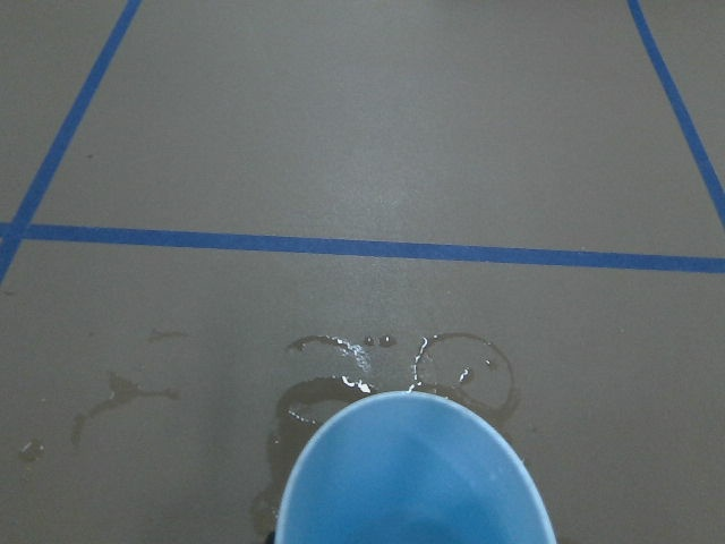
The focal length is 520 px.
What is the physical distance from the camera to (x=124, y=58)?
350mm

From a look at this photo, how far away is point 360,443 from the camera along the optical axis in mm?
157

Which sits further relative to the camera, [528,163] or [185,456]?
[528,163]

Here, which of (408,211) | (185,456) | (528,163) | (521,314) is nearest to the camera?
(185,456)

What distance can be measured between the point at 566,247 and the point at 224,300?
18.4cm

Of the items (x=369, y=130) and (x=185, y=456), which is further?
(x=369, y=130)

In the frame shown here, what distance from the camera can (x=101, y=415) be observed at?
223mm

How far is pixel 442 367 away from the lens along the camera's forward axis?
0.244 metres

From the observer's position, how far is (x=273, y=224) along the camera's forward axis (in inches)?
11.11

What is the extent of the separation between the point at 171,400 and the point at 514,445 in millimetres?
151

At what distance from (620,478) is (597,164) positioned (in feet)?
0.612

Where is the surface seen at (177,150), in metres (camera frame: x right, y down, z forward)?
(-0.109, -0.071, 0.308)

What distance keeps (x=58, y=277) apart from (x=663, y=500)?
0.964 feet

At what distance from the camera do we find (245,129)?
1.050 feet

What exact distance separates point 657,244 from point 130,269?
0.926 feet

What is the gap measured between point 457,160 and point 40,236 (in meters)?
0.234

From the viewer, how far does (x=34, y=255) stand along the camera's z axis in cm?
26.4

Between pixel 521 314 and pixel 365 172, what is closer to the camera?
pixel 521 314

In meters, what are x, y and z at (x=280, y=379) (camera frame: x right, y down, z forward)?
(-0.037, 0.049, 0.236)

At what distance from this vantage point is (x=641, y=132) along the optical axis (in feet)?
1.116

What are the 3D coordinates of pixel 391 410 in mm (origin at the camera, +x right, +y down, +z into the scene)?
(8, 41, 152)

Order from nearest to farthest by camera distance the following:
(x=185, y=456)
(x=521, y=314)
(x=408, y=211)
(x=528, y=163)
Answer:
(x=185, y=456) → (x=521, y=314) → (x=408, y=211) → (x=528, y=163)

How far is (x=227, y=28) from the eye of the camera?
37.3 centimetres
